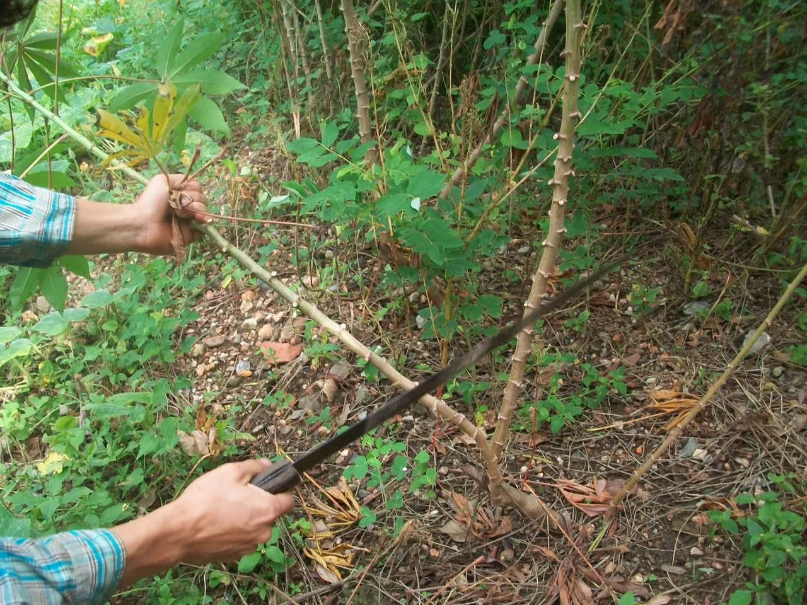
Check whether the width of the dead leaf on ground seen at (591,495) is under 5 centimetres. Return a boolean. False
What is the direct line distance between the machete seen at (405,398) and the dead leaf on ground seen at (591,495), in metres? 0.442 metres
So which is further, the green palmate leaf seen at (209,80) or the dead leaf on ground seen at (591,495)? The dead leaf on ground
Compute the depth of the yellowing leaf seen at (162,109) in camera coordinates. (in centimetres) 74.5 centimetres
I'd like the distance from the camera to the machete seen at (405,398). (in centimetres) 77.4 centimetres
